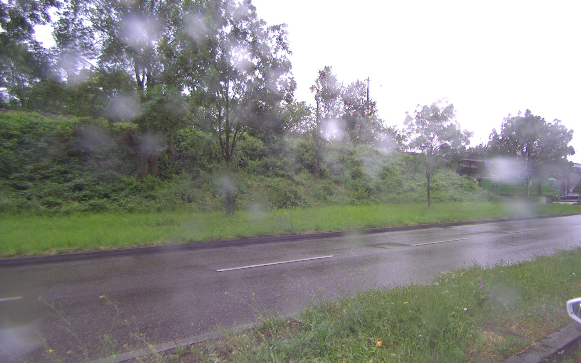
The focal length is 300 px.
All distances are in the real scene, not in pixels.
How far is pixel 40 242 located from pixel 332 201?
14.9 meters

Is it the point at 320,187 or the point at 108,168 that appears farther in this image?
the point at 320,187

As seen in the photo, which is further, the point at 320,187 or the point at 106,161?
the point at 320,187

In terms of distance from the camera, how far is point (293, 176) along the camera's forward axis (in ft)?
72.1

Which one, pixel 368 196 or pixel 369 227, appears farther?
pixel 368 196

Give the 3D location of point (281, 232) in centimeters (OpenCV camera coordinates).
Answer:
(-39, 165, 1051)

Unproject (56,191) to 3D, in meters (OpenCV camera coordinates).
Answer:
(-10.94, 0.37, 13.78)

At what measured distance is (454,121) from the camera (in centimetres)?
2007

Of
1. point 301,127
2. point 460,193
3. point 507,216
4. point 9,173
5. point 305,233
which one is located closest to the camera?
point 305,233

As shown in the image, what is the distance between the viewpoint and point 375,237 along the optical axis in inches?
514

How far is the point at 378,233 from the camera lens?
13.1m

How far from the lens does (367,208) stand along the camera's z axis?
57.7 feet

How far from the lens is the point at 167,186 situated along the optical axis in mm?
16680

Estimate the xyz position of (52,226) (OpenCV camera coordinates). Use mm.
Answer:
(-7814, 1338, 9681)

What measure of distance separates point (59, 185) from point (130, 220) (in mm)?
5915

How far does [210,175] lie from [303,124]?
43.2 metres

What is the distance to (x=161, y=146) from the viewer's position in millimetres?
16563

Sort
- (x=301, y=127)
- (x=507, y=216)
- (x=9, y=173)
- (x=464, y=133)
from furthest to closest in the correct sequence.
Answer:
(x=301, y=127) > (x=464, y=133) > (x=507, y=216) > (x=9, y=173)

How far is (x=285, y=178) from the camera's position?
21653 mm

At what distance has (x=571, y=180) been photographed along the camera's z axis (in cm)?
6902

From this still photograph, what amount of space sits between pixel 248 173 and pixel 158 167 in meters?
5.78

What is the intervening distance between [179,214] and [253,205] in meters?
3.56

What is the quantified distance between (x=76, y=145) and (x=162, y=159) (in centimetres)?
447
